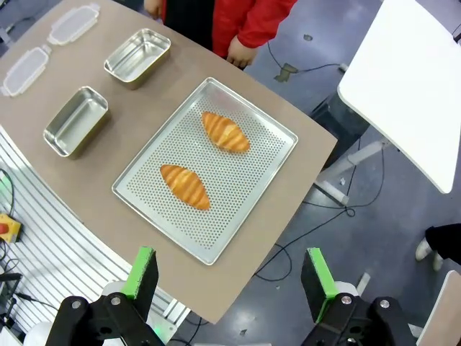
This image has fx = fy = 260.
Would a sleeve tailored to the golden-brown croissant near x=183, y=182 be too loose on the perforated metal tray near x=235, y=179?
No.
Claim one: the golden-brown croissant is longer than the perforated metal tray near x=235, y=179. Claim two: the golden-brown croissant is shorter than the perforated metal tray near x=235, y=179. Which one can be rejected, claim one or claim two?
Claim one.
